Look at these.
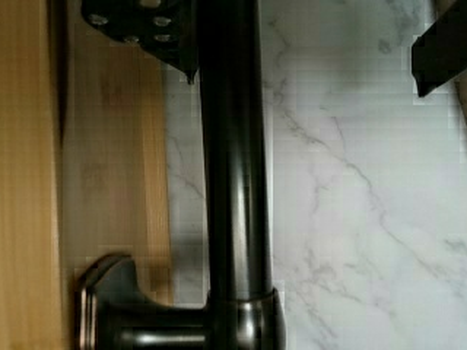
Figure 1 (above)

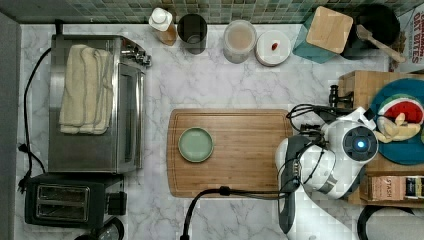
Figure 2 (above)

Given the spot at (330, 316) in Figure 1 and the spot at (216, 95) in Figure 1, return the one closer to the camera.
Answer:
spot at (216, 95) in Figure 1
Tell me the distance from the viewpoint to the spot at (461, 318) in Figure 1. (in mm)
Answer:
232
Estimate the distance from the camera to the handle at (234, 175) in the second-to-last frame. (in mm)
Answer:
148
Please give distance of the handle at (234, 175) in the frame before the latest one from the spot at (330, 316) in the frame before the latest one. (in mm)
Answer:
125
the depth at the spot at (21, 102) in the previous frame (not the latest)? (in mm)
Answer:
112
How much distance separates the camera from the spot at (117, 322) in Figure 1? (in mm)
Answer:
144
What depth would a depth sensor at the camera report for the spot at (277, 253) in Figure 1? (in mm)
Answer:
239
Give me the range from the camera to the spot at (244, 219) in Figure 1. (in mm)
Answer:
148
